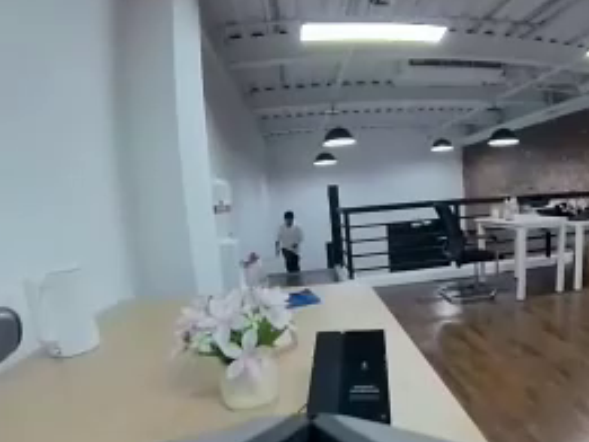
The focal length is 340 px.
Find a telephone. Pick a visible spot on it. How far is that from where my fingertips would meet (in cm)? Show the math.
Where the fingertips would meet: pixel (294, 406), depth ≈ 10.7 cm
Telephone: pixel (353, 373), depth ≈ 49.1 cm
Forward = object depth - fingertip depth = 49.1 - 10.7 = 38.4 cm
Right of the fingertips ≈ 6.4 cm
Down from the fingertips ≈ 13.7 cm
Straight-line distance = √(forward² + right² + down²) = √(38.4² + 6.4² + 13.7²) = 41.3 cm
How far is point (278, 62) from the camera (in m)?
3.519
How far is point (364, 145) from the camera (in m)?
5.293
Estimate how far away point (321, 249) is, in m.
5.432
